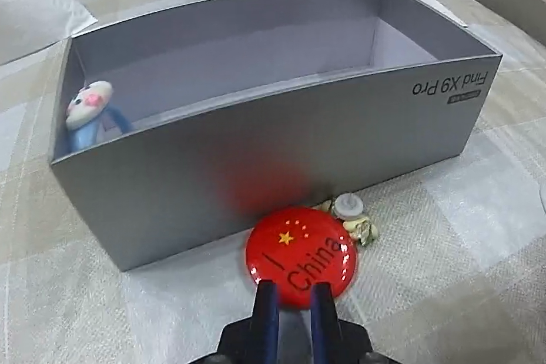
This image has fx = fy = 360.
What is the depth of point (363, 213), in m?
0.149
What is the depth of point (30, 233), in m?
0.142
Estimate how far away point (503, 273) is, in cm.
13.6
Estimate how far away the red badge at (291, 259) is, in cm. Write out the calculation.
Real size ≈ 3.8 cm
Endpoints: (251, 275), (349, 237)
Size in the image = √((349 - 251)² + (275 - 237)²) = 105 px
Distance = focal length · real size / size in the image = 360 · 3.8 / 105 = 13.0 cm
